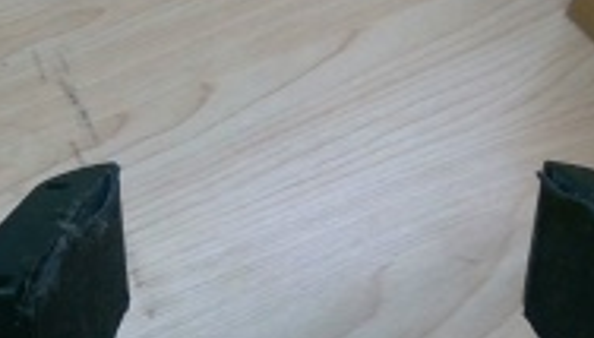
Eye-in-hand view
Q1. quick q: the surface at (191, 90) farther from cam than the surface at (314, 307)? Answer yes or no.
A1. yes

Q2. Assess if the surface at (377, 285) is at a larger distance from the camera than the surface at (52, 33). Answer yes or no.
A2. no

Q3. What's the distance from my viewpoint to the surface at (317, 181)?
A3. 9.2 in

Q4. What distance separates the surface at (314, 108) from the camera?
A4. 10.0 in

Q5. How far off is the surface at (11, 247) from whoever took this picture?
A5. 3.1 in

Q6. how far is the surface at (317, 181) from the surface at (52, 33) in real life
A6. 4.9 in

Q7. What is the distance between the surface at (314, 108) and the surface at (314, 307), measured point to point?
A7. 3.1 in

